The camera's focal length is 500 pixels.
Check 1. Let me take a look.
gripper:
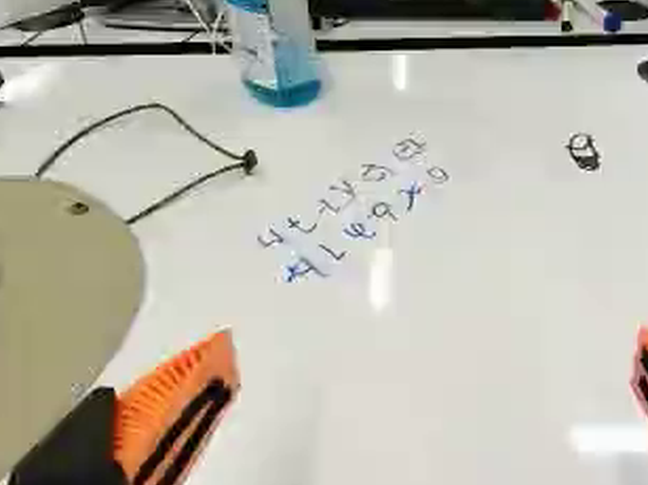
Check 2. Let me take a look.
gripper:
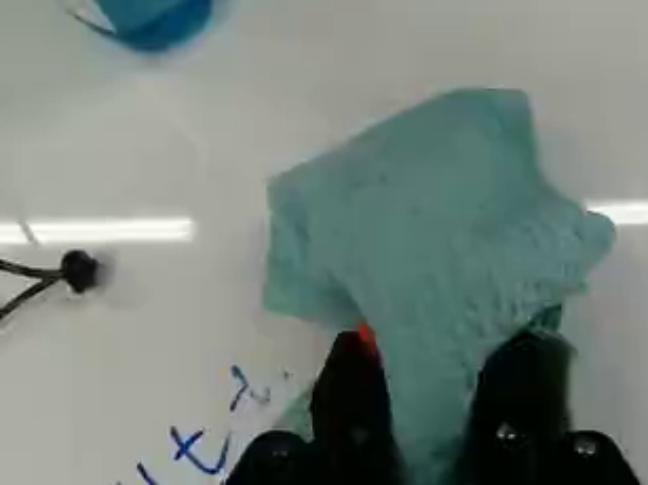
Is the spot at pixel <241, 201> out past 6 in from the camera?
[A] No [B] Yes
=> [B] Yes
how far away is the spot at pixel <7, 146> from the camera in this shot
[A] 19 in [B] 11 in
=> [B] 11 in
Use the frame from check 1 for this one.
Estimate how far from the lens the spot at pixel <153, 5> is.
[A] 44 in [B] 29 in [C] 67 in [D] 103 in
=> [B] 29 in
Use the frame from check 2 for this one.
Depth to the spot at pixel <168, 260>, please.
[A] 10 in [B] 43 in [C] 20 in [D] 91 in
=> [A] 10 in
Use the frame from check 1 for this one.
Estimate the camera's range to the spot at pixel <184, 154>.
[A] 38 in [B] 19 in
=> [B] 19 in
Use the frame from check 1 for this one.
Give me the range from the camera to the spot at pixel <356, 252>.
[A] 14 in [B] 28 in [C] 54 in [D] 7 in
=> [A] 14 in
